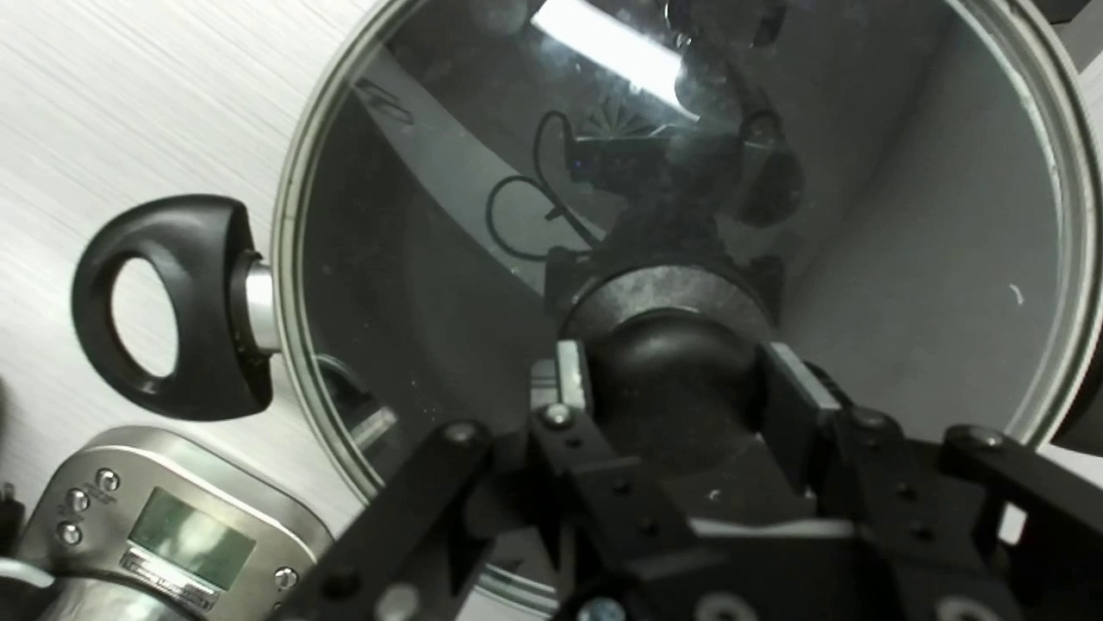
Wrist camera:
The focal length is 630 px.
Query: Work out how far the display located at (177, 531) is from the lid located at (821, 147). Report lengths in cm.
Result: Roughly 36.8 cm.
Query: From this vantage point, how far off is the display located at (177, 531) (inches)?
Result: Its depth is about 13.6 in.
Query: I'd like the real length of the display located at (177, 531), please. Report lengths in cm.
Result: I'd guess 6.1 cm.
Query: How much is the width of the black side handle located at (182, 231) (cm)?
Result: Probably around 5.7 cm.
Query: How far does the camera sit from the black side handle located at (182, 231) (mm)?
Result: Roughly 209 mm from the viewpoint.
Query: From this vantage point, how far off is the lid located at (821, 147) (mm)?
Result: About 184 mm from the camera.
